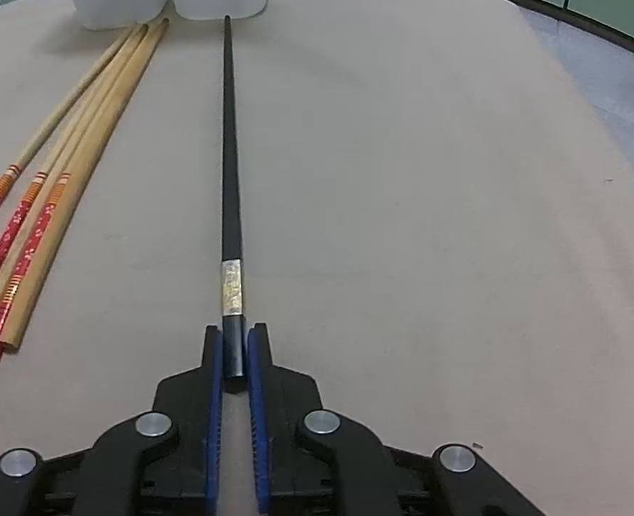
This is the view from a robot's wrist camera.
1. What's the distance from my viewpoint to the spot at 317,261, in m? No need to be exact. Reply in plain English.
The spot at 317,261 lies at roughly 0.15 meters from the camera.
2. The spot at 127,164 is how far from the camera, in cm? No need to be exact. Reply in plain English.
The distance from the camera to the spot at 127,164 is 18 centimeters.
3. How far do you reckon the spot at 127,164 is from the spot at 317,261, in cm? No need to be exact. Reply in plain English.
The 3D distance between the spot at 127,164 and the spot at 317,261 comes to 10 centimeters.
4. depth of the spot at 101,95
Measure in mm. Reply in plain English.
Looking through the camera, the spot at 101,95 is about 200 millimeters away.
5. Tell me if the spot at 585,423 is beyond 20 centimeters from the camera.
No.
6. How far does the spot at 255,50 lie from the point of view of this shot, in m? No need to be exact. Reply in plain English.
In camera coordinates, the spot at 255,50 has a depth of 0.23 meters.
